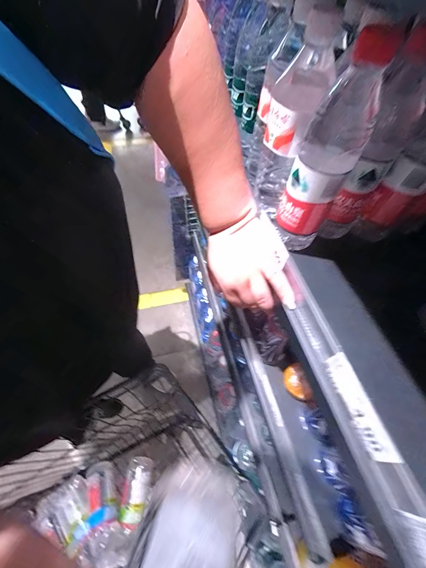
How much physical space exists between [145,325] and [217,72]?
134.6 centimetres

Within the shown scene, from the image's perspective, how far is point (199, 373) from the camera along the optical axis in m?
1.30

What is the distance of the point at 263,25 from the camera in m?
0.36

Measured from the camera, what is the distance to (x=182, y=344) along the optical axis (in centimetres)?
138.8

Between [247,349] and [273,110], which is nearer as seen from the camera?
[273,110]

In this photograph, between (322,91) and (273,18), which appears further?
(273,18)

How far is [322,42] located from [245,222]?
0.20 meters

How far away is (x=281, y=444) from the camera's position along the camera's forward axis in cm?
46.1

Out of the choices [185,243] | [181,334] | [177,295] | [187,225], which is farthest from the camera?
[177,295]

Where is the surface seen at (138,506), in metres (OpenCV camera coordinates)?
(-0.190, 0.572, 0.625)

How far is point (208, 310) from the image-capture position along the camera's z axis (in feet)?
3.35

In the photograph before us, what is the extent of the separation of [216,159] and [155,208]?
5.289 ft

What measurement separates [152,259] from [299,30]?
1687mm

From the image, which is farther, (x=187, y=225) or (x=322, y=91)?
(x=187, y=225)

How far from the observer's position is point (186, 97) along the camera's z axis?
0.844 ft

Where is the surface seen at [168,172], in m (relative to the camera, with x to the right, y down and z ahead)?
(-0.166, -0.419, 0.915)

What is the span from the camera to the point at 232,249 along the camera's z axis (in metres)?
0.35

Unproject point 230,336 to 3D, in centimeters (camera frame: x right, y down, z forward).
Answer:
(5.9, 17.7, 82.5)

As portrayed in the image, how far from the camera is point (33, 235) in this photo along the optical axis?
28.3 centimetres

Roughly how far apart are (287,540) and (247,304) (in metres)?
0.60

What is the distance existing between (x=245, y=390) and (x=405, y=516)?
22.63 inches

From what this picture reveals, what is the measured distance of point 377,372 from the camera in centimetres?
27.0

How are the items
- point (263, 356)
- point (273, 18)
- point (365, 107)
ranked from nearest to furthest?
1. point (365, 107)
2. point (273, 18)
3. point (263, 356)
